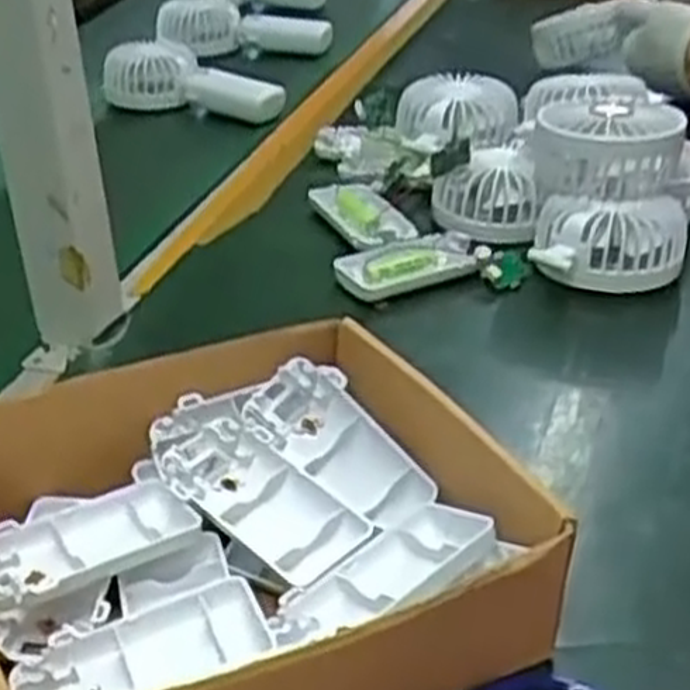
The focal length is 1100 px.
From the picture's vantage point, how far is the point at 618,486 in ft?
1.713

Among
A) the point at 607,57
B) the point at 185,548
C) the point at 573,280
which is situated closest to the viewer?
the point at 185,548

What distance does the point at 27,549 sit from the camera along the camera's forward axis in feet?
1.440

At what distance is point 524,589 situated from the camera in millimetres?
388

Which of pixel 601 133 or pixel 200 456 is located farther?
pixel 601 133

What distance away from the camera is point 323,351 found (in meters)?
0.508

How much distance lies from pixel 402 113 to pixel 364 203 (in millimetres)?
116

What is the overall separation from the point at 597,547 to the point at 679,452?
8.2cm

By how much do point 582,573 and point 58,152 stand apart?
0.329m

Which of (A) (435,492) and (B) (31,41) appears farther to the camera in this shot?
(B) (31,41)

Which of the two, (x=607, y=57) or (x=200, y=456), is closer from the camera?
(x=200, y=456)

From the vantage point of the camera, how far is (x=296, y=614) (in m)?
0.414

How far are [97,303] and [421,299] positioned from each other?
0.195 meters

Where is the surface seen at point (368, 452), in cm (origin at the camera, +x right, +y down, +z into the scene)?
(1.0, 4.8, 48.6)

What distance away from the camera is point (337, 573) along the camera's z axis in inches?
16.78

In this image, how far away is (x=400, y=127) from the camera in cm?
82.1

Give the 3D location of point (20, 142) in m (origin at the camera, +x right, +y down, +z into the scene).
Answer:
(-0.166, -0.103, 0.559)

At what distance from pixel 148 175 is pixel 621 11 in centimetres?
41.9

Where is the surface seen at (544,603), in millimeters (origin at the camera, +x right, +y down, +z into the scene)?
(72, 93, 398)

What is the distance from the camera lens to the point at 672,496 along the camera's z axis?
1.700ft

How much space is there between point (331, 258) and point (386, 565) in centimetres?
28.1

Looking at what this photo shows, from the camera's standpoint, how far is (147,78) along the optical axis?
950mm

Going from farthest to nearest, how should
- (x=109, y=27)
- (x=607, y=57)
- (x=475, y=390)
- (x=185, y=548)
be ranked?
(x=109, y=27) > (x=607, y=57) > (x=475, y=390) > (x=185, y=548)
